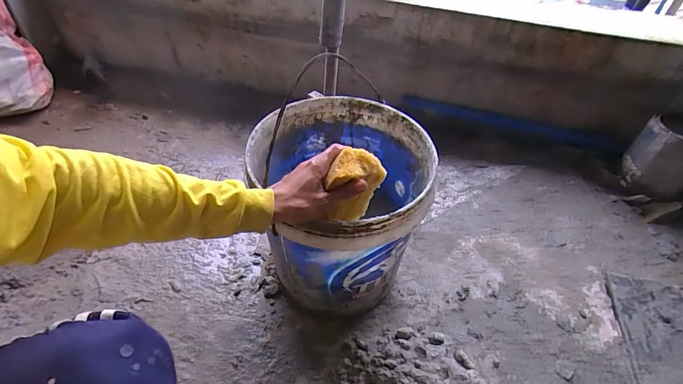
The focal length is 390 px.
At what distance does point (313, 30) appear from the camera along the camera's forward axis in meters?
1.047

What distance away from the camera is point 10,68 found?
1.000 meters

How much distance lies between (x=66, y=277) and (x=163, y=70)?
28.19 inches

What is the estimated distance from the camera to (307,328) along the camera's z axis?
743 mm

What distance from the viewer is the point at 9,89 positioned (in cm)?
100.9

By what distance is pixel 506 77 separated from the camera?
1.116 m

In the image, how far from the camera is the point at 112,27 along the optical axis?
111.8 centimetres

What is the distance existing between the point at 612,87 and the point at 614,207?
33.8 centimetres

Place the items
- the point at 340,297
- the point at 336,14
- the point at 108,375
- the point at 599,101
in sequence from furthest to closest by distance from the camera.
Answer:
the point at 599,101 > the point at 336,14 > the point at 340,297 > the point at 108,375

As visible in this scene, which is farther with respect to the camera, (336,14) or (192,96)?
(192,96)

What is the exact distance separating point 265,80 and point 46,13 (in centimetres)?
62.7

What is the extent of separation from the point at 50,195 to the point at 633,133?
1.362m

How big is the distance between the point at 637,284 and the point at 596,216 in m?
0.224

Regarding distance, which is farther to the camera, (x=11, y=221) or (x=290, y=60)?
(x=290, y=60)

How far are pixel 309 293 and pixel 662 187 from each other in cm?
98.5

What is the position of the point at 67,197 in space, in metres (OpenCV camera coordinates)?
(-0.254, 0.005, 0.356)

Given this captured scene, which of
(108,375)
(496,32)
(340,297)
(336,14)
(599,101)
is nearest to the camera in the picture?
(108,375)

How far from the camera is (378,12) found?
1001 mm

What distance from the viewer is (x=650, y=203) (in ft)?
3.465

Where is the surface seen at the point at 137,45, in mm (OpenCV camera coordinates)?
(-607, -436, 1148)

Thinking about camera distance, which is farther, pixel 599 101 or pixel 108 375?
pixel 599 101

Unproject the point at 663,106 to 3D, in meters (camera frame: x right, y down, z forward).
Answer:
(0.895, -0.239, 1.077)

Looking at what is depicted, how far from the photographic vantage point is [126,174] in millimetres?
387
